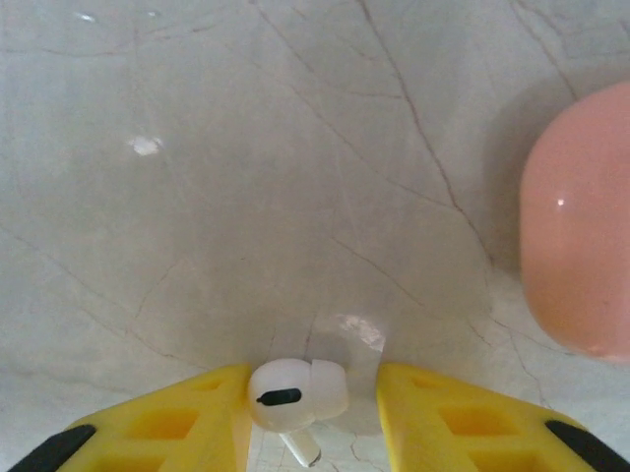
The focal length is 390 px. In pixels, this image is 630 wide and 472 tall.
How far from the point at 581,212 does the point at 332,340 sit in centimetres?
5.5

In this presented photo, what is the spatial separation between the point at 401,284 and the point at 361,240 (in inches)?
0.51

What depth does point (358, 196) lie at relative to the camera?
7.2 centimetres

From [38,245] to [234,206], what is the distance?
0.048 m

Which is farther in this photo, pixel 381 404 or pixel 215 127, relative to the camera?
pixel 381 404

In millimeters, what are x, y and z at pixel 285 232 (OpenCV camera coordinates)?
(-5, -1, 77)

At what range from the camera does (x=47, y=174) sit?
79 mm

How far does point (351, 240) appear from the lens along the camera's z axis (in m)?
0.076

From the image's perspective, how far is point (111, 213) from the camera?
0.081 m

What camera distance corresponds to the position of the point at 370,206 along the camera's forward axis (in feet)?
0.239

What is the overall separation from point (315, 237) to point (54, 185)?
2.18 inches

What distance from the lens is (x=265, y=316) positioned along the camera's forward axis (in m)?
0.087

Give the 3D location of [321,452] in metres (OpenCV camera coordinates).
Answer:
(0.003, 0.058, 0.103)

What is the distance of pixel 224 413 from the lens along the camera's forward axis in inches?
2.73

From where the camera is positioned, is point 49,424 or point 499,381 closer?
point 499,381

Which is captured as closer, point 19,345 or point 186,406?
point 186,406

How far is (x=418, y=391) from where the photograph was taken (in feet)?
0.241

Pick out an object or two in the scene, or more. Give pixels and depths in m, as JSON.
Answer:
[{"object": "loose white earbud", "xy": [296, 394], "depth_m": 0.081}, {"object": "pink case", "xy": [581, 226], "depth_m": 0.052}, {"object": "tabletop", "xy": [247, 197], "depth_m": 0.075}]
